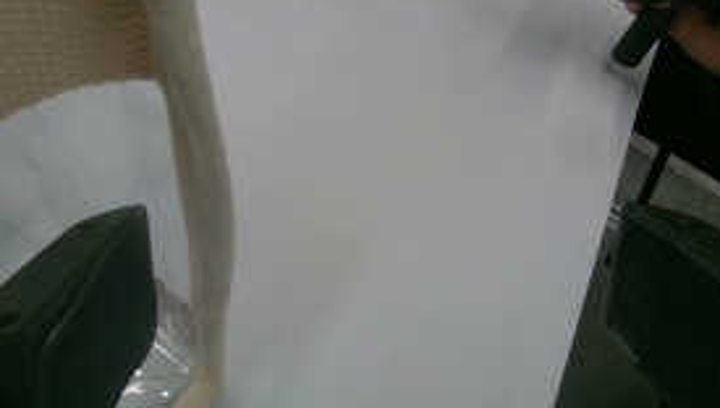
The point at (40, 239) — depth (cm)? about 22.9 centimeters
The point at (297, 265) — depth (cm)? about 26.6 centimeters
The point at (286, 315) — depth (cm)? about 24.9 centimeters
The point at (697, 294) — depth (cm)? about 7.7 centimeters
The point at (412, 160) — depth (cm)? about 33.8 centimeters
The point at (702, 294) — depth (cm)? about 7.6 centimeters
